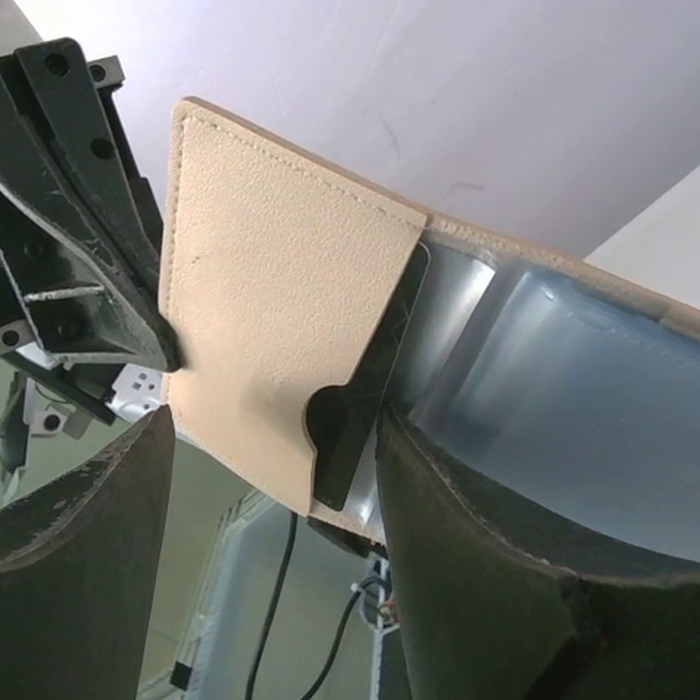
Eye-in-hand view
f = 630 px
<question>Report the distance the beige card holder @ (290, 239) lies ahead of the fingertips along the gripper's heading. I need it in centimeters.</question>
<answer>1.8 cm</answer>
<question>What's the lateral misalignment of the beige card holder @ (290, 239) relative to the jaws, in centimeters?</question>
<answer>0.4 cm right</answer>
